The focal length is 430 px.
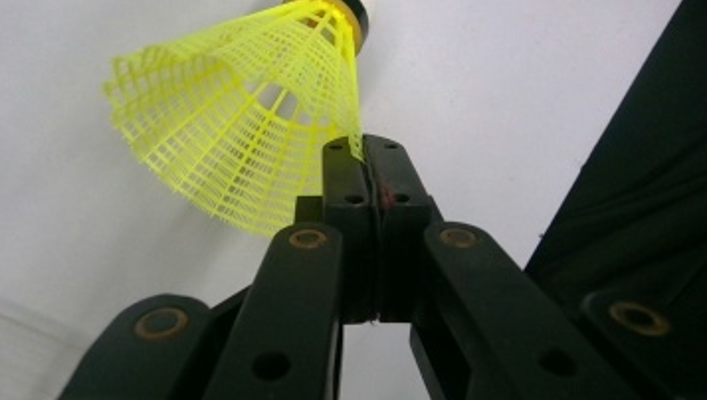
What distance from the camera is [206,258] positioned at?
0.156 m

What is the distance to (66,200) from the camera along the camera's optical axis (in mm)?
141

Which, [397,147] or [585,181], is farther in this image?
[585,181]

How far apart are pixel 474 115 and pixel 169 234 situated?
129 millimetres

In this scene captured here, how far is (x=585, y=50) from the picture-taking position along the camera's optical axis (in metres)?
0.194

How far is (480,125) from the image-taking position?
0.183 metres

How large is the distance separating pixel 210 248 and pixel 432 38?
11.9 centimetres

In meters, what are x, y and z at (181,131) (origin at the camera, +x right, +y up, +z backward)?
(-0.057, 0.022, -0.139)

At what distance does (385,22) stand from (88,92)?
0.109 meters

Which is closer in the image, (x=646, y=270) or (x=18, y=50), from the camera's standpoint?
(x=18, y=50)

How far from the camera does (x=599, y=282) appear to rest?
0.928ft

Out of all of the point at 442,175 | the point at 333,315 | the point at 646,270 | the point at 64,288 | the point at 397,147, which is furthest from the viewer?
the point at 646,270

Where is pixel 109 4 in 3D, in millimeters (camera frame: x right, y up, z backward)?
(-81, 65, -139)

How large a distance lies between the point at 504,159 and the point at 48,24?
0.176 m

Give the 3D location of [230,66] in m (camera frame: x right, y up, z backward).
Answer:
(-0.039, 0.043, -0.135)

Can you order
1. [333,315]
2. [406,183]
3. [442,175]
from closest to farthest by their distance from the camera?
[333,315]
[406,183]
[442,175]

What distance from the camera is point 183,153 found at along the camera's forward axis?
14.1cm

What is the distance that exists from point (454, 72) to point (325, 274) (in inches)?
5.26

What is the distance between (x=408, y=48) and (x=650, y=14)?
0.122 m

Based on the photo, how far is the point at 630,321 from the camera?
0.204 feet

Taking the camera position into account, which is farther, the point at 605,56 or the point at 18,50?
the point at 605,56

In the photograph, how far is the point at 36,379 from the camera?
0.470ft

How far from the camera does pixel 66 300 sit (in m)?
0.143
